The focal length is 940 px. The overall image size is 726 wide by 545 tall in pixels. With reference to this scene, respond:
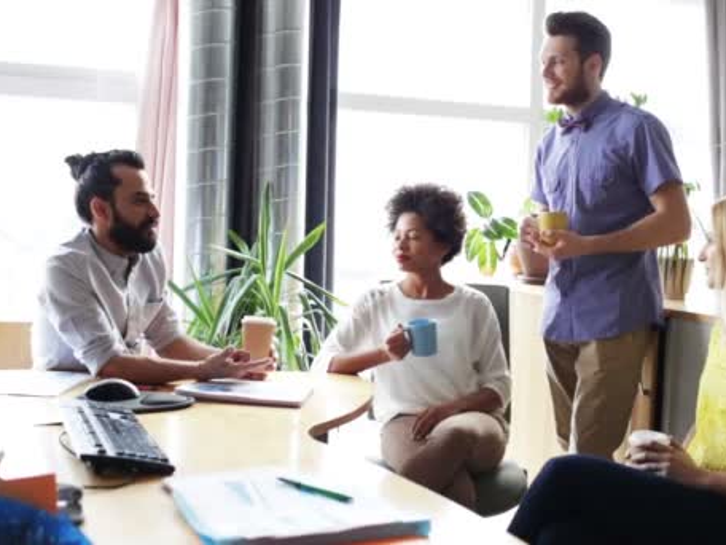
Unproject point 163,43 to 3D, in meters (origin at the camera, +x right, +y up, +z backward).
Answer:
(-0.88, 1.01, -4.15)

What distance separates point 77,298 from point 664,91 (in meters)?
4.06

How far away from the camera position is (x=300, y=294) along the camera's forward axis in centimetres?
394

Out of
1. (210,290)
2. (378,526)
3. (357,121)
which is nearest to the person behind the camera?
(378,526)

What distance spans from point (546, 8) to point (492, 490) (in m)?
3.58

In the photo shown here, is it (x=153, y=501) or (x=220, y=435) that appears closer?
(x=153, y=501)

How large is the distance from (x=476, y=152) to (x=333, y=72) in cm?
114

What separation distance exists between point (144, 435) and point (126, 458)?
18 centimetres

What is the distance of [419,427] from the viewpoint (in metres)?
2.25

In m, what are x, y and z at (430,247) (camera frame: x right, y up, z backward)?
(0.18, 0.07, -2.51)

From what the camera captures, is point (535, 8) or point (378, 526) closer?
point (378, 526)

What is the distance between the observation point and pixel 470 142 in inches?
201

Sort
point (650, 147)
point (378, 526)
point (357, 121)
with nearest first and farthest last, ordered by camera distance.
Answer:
point (378, 526), point (650, 147), point (357, 121)

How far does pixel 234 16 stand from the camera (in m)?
4.13

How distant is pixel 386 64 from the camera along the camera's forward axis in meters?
4.85

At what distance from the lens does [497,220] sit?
397 cm

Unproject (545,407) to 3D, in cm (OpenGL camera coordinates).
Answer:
(66, -49, -339)

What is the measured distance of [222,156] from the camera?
4.00 metres

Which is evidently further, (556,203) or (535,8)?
(535,8)

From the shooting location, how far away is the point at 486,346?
244 cm

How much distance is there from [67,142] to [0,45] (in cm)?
50

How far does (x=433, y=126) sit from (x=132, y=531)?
4027 mm

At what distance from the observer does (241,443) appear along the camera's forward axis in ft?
5.48
